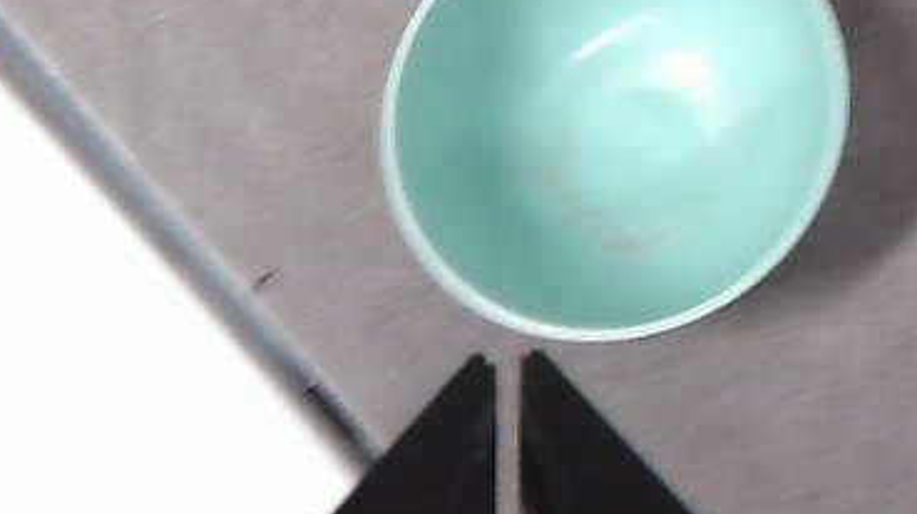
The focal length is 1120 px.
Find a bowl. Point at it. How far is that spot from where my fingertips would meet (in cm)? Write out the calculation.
Where the fingertips would meet: pixel (511, 392), depth ≈ 12.3 cm
Bowl: pixel (615, 108), depth ≈ 33.9 cm
Ahead = object depth − fingertip depth = 33.9 − 12.3 = 21.6 cm
Right of the fingertips ≈ 3.3 cm
Down from the fingertips ≈ -3.4 cm
Total distance = √(ahead² + right² + down²) = √(21.6² + 3.3² + (-3.4)²) = 22.1 cm
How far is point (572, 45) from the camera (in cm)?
34.0
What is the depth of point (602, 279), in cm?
31.6
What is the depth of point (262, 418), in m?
0.35
